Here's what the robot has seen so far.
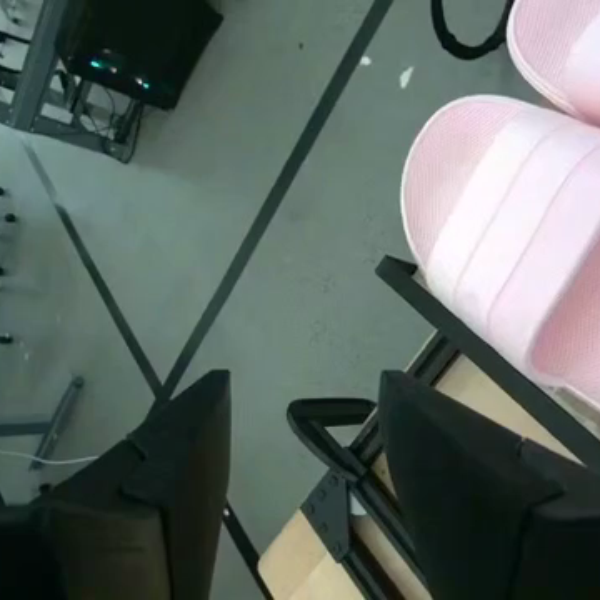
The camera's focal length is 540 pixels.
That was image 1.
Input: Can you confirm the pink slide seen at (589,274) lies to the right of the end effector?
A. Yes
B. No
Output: A
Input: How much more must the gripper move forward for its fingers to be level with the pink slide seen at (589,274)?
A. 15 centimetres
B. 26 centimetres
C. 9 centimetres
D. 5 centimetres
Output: C
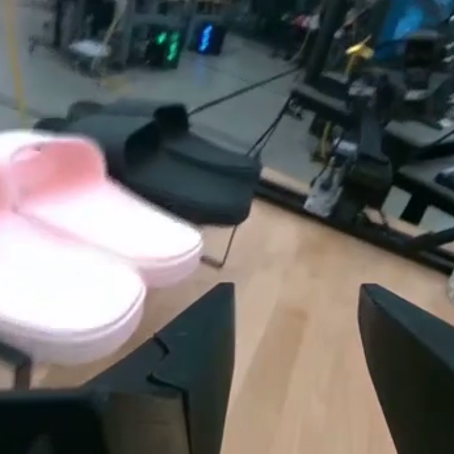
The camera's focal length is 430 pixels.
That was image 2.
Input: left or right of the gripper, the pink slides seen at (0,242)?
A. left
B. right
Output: A
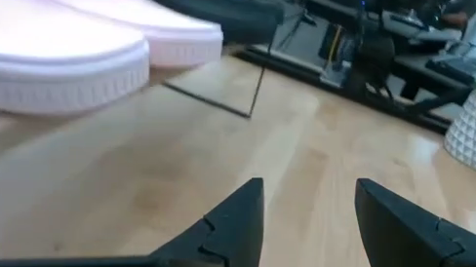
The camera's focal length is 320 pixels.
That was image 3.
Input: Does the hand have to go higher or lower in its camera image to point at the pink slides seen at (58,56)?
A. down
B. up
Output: B
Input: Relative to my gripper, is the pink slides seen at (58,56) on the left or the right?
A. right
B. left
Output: B
